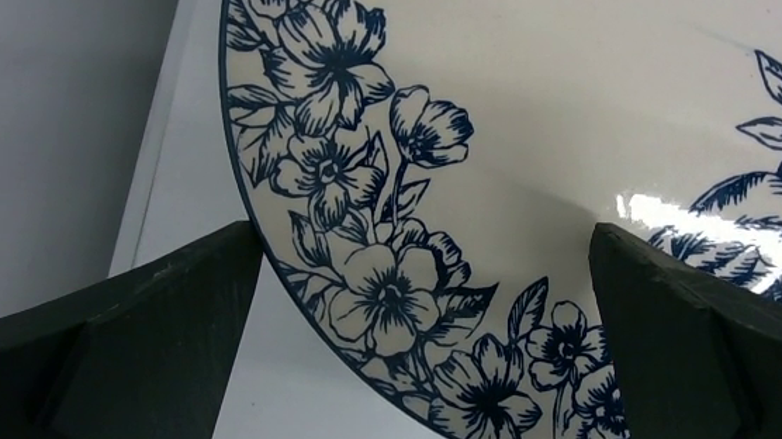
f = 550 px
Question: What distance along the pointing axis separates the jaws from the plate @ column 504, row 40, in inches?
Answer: 1.8 inches

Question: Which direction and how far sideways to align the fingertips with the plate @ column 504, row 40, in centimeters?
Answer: right 2.3 centimeters

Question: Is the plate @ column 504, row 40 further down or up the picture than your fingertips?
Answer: up

